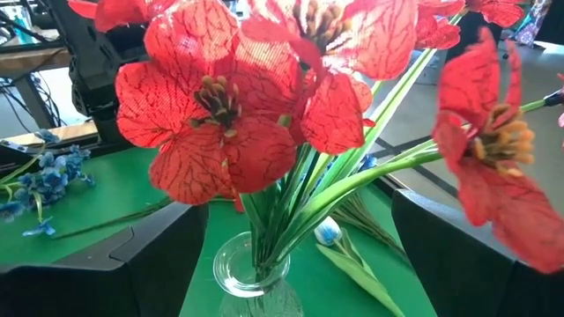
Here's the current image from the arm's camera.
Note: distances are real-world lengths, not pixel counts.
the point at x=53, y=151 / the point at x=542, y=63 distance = 472.1 centimetres
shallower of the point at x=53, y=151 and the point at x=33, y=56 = The point at x=53, y=151
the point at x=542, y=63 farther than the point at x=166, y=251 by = 333.3 centimetres
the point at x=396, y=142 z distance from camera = 213.2 centimetres
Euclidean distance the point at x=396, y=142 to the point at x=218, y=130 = 224.6 centimetres
